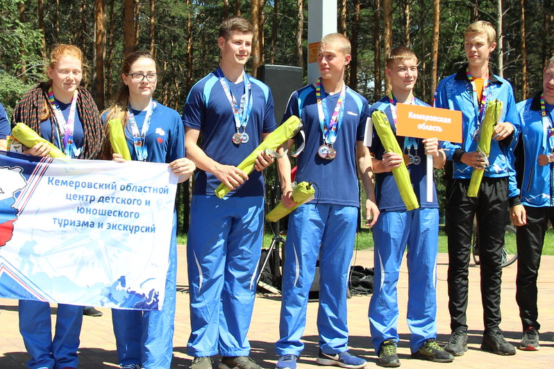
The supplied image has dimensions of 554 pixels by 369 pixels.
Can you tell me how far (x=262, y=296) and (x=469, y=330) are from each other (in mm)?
2876

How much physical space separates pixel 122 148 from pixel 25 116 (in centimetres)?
64

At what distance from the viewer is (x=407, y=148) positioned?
21.3 ft

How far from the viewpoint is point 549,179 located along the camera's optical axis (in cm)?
711

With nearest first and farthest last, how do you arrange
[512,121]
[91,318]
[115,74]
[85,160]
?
[85,160] → [512,121] → [91,318] → [115,74]

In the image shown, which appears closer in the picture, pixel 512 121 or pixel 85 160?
pixel 85 160

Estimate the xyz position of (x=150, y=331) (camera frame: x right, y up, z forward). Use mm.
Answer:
(-791, -921, 5677)

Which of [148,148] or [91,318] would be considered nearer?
[148,148]

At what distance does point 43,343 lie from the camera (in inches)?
223

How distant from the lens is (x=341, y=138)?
242 inches

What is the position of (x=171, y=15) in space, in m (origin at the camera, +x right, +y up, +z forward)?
(-5.23, 8.40, 44.30)

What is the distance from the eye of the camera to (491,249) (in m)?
6.86

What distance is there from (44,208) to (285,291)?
5.57 feet

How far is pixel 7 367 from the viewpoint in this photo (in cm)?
604

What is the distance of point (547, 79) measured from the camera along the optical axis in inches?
285

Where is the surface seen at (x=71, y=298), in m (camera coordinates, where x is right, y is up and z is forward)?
(-1.26, -0.70, 5.50)

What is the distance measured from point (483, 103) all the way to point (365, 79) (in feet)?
121

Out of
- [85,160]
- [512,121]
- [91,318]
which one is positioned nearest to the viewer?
[85,160]

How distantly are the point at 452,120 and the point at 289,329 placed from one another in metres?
1.85

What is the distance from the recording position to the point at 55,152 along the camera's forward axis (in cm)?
553

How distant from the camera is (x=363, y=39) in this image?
43.6m

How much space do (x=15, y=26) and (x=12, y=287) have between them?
21.7 meters
